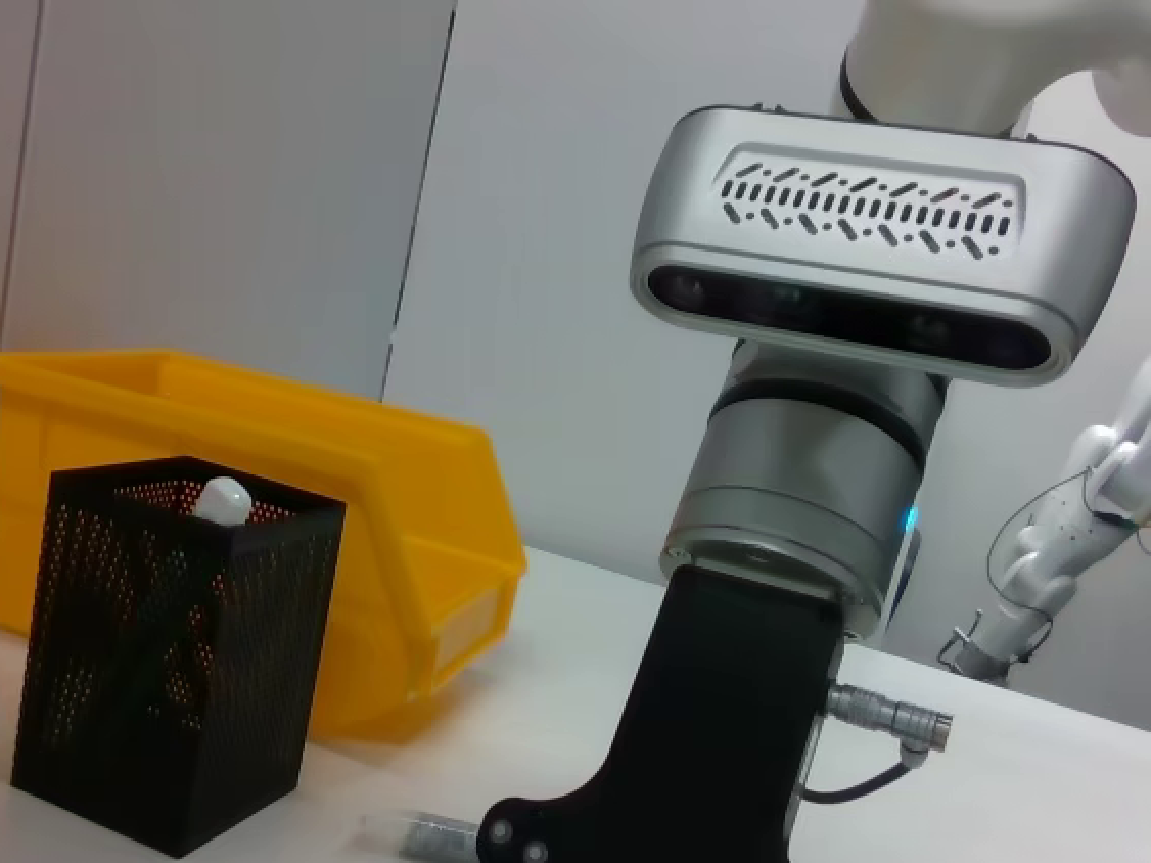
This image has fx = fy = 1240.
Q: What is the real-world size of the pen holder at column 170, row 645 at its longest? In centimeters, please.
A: About 13.7 cm.
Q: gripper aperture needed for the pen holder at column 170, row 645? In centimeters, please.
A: 9.7 cm
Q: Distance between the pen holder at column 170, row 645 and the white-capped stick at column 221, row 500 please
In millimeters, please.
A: That's roughly 50 mm.
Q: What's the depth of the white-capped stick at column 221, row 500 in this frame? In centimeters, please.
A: Around 37.6 cm.
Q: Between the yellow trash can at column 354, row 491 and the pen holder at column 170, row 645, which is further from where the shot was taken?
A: My answer is the yellow trash can.
